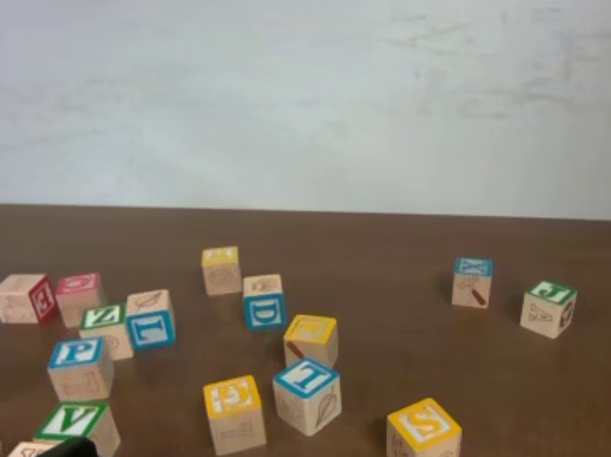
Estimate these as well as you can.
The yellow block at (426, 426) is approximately 2.9 cm in width.
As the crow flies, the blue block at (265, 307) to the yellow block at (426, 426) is 18.2 cm.
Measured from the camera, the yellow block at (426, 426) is 30.1 cm away.
